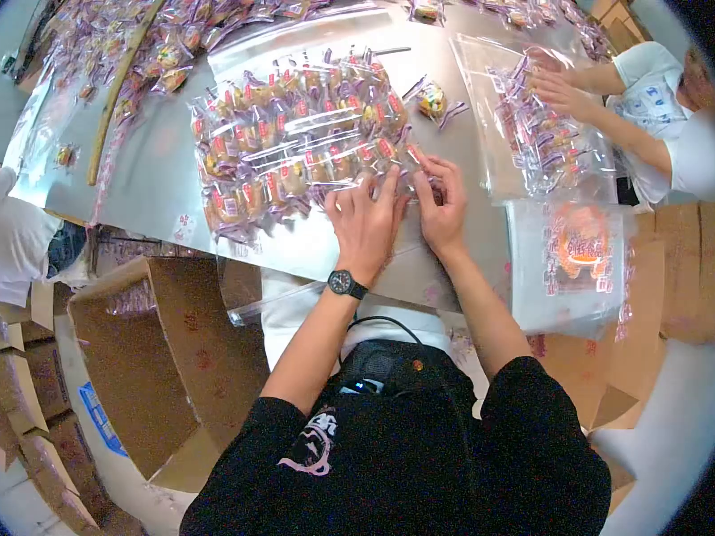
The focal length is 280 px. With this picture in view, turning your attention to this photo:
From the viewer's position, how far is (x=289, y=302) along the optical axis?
52.1 cm

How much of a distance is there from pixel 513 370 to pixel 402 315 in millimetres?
247

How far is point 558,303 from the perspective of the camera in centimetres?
43.0

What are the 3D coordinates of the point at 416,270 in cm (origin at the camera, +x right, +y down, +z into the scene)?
(9.1, 0.3, 42.2)

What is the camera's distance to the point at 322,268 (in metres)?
0.451

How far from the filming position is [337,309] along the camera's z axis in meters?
0.359

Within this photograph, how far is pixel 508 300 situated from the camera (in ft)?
1.417

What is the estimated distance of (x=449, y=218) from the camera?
360 mm

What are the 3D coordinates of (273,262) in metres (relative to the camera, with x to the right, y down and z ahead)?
(-0.132, -0.009, 0.422)

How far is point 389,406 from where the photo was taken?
39.5cm

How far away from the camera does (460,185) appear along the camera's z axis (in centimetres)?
35.9

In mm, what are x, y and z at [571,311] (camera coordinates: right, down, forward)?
(446, 91, 437)

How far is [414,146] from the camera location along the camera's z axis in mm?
357
